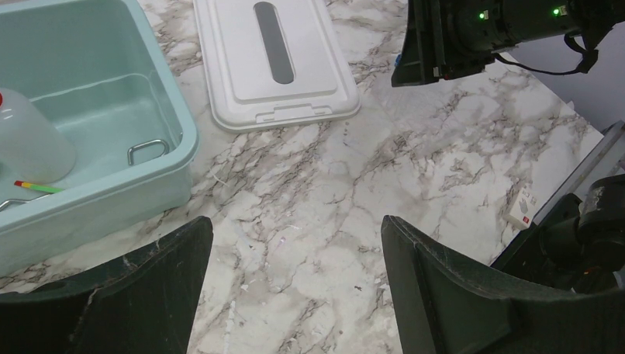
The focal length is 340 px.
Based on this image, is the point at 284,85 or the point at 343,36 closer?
the point at 284,85

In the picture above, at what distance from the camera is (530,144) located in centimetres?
53.6

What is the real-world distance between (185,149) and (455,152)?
0.392 metres

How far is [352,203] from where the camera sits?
1.445 ft

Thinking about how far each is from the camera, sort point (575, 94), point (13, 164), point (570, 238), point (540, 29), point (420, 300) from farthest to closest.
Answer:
point (575, 94) → point (570, 238) → point (13, 164) → point (540, 29) → point (420, 300)

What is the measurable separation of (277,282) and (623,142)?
24.86 inches

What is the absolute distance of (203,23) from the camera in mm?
509

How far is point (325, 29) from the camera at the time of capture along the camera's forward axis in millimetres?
545

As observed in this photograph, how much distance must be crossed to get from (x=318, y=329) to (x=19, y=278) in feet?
1.037

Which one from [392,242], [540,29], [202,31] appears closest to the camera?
[392,242]

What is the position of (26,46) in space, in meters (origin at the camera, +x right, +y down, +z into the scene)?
(-0.284, -0.130, 0.334)

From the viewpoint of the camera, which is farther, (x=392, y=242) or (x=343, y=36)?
(x=343, y=36)

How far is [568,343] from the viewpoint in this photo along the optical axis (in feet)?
0.155

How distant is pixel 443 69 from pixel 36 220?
1.205 ft

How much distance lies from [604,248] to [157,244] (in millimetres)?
438

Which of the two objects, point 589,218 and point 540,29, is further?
point 589,218

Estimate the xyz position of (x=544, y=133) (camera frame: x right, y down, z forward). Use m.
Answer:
(0.386, -0.072, 0.551)

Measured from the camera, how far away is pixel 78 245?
0.361m

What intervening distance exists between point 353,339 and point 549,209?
35.1 centimetres

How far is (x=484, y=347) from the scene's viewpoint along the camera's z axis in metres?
0.064

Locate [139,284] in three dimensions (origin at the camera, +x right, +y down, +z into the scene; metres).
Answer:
(-0.044, 0.027, 0.085)

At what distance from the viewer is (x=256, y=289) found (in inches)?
14.81

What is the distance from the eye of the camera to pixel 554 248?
1.410 ft
